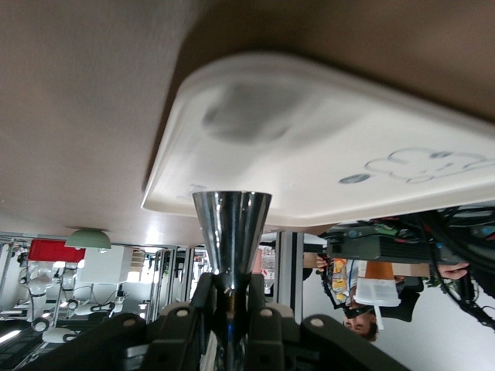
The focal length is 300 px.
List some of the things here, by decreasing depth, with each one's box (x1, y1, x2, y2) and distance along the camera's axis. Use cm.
- black electronic device: [322, 225, 463, 264]; 51.6 cm
- white plastic tray: [143, 53, 495, 226]; 16.2 cm

